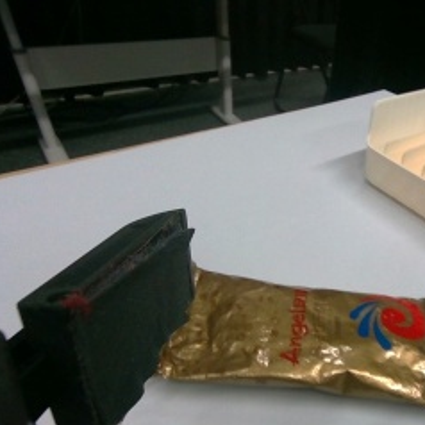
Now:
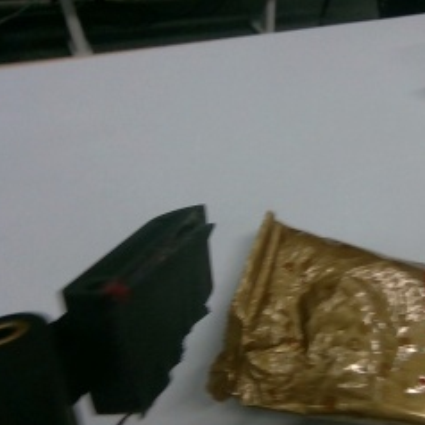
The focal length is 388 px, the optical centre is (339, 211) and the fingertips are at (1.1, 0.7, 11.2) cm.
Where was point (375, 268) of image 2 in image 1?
[261, 291]
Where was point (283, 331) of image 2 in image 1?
[196, 335]
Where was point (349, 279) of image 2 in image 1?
[242, 299]
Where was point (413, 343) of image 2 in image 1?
[279, 333]
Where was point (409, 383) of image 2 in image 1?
[273, 356]
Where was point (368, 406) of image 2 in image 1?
[245, 371]
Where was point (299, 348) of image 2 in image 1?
[206, 343]
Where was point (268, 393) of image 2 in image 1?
[182, 371]
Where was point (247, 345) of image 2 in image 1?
[172, 346]
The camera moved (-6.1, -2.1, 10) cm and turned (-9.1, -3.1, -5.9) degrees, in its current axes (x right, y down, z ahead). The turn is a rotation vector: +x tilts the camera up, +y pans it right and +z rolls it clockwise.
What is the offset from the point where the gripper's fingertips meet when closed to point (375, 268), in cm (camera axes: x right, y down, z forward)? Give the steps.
Same point in image 1: (261, 291)
Lens distortion: small
With the camera's turn undone = (261, 291) rotated by (9.1, 3.1, 5.9) degrees = (279, 221)
Shift in x = 279 - 375 = -96 px
Pixels from centre = 279 - 339 = -60 px
Depth = (focal length * move right - pixels from centre * move ahead) / shift = (388 * (-6.1) - (-60) * 10) / (-96) = (-2366.8 - (-600)) / (-96) = -1766.8 / (-96) = 18.4 cm
Right of the camera = (x - centre x) * depth / focal length = (375 - 339) * 18.4 / 388 = 1.7 cm
Down from the camera = (y - centre y) * depth / focal length = (268 - 211) * 18.4 / 388 = 2.7 cm
Offset = (right, down, depth) - fingertips = (1.7, 2.7, 18.4) - (1.1, 0.7, 11.2) = (0.6, 2.0, 7.2) cm
Would closing now pinch that exact spot? no
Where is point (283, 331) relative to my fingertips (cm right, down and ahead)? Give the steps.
Same point in image 1: (196, 335)
Lens distortion: small
With the camera's turn undone = (196, 335) rotated by (9.1, 3.1, 5.9) degrees = (216, 255)
Shift in y = 255 - 331 = -76 px
Pixels from centre = 255 - 211 = 44 px
Depth = (focal length * move down - pixels from centre * move ahead) / shift = (388 * (-2.1) - 44 * 10) / (-76) = (-814.8 - 440) / (-76) = -1254.8 / (-76) = 16.5 cm
Right of the camera = (x - centre x) * depth / focal length = (283 - 339) * 16.5 / 388 = -2.4 cm
Down from the camera = (y - centre y) * depth / focal length = (331 - 211) * 16.5 / 388 = 5.1 cm
Offset = (right, down, depth) - fingertips = (-2.4, 5.1, 16.5) - (1.1, 0.7, 11.2) = (-3.5, 4.4, 5.3) cm
Would closing now pinch that exact spot? no
